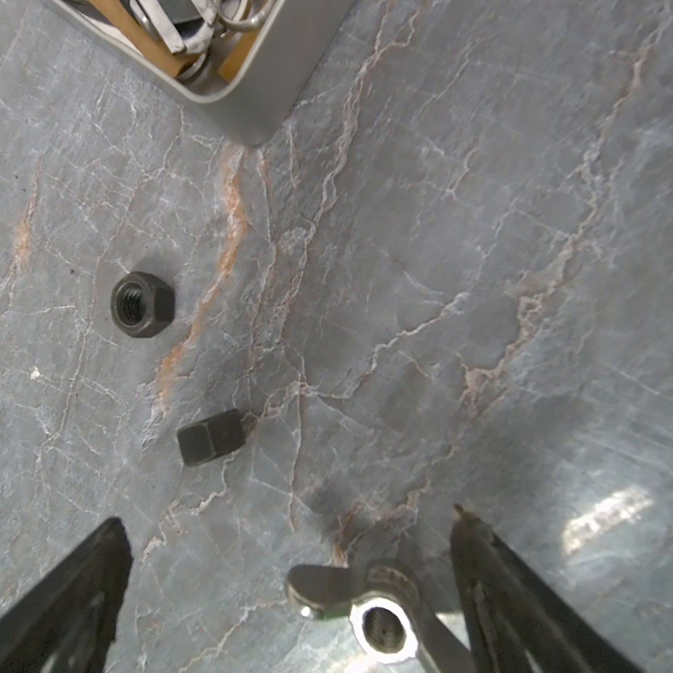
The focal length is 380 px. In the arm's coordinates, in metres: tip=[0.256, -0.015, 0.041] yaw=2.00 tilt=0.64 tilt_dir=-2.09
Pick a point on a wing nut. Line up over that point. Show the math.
Wing nut: pixel (372, 600)
Going straight down, the gripper lands at: (324, 491)
Gap right in the picture ~ 0.017 m
Gap up in the picture ~ -0.020 m
Picture right, in the arm's axes = (cos(yaw), sin(yaw)) = (cos(2.00), sin(2.00)) = (-0.416, 0.909)
Picture up, in the arm's axes = (-sin(yaw), cos(yaw)) = (-0.909, -0.416)
Move = gap right * picture right + gap up * picture up = 0.017 * (-0.416, 0.909) + (-0.020) * (-0.909, -0.416) = (0.011, 0.024) m
Goal = tip + move = (0.256, -0.015) + (0.011, 0.024) = (0.267, 0.009) m
Length of the move = sqrt(0.011**2 + 0.024**2) = 0.026 m
Lined up already (within 0.02 m)? 0.026 >= 0.02, so no
